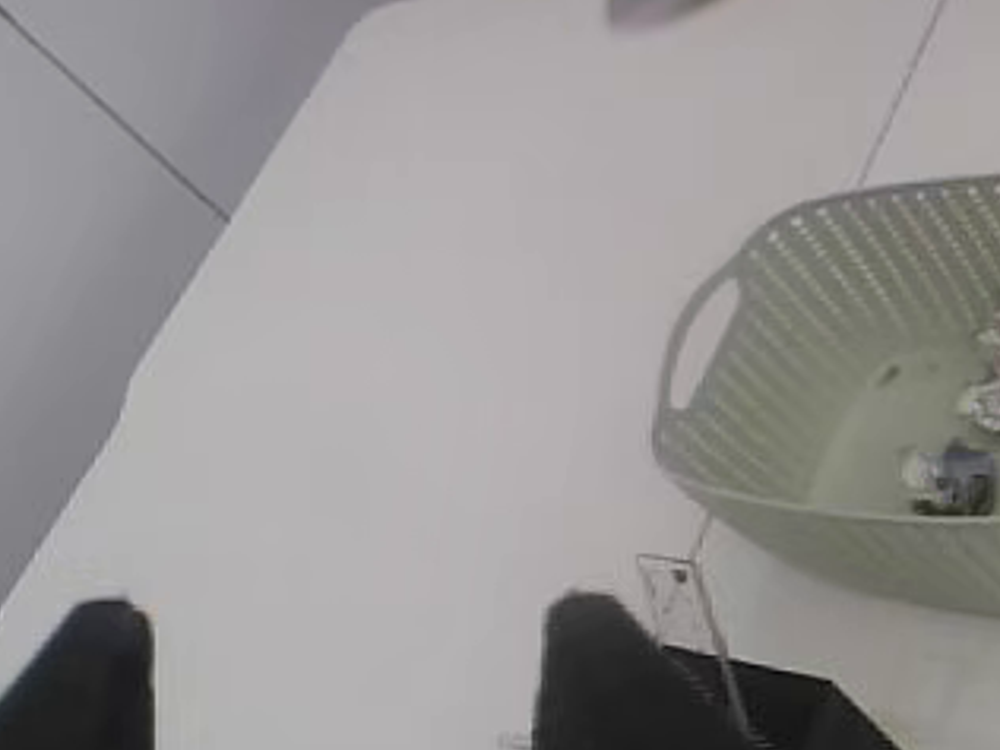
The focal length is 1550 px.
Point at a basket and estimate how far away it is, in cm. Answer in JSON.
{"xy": [849, 352], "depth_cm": 71.4}
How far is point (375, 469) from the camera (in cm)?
93.5
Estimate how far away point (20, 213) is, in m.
1.274
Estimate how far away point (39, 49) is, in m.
1.285
